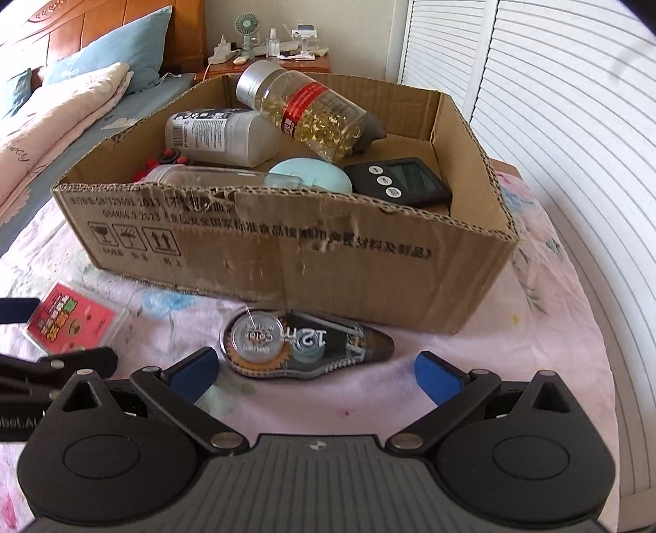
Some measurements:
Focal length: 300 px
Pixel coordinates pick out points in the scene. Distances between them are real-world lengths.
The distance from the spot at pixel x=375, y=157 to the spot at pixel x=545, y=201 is 31 cm.
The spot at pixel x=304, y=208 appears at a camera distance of 11 cm.
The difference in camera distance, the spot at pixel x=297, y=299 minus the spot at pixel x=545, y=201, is -21 cm.
